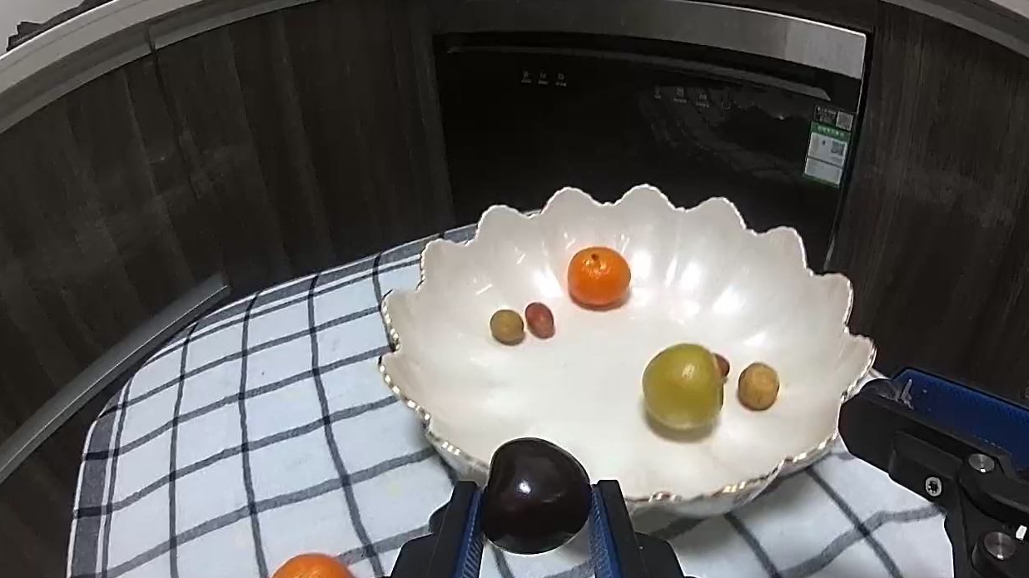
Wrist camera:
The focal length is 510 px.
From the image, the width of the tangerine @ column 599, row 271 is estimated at 46 mm.
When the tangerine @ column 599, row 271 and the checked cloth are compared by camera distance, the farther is the tangerine.
